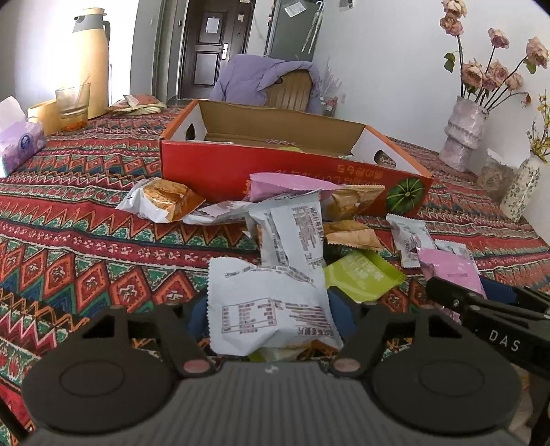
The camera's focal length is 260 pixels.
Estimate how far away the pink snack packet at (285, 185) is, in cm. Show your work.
True size ≈ 7.2 cm
Opposite edges: (248, 187), (335, 183)
Size in pixels = sqrt((335 - 248)^2 + (187 - 183)^2) = 87 px
Depth = focal length * true size / size in pixels = 260 * 7.2 / 87 = 21.5 cm
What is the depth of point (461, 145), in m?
0.629
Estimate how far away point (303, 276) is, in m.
0.152
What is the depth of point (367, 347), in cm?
6.7
